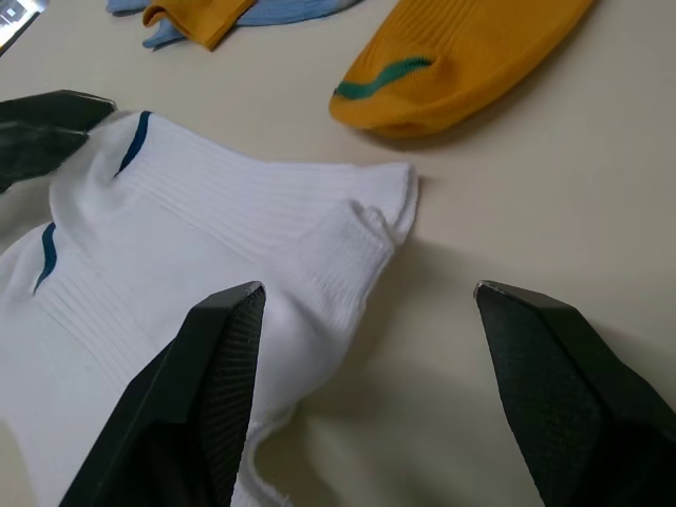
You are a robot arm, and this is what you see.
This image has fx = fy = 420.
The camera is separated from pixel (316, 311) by 12.2 centimeters.
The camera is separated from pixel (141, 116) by 22.9 centimeters.
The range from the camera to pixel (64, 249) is 20.8 centimeters.
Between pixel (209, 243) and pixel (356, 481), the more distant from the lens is pixel (209, 243).
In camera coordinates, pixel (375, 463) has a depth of 9.8 centimeters.
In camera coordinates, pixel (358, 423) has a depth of 10.4 centimeters.
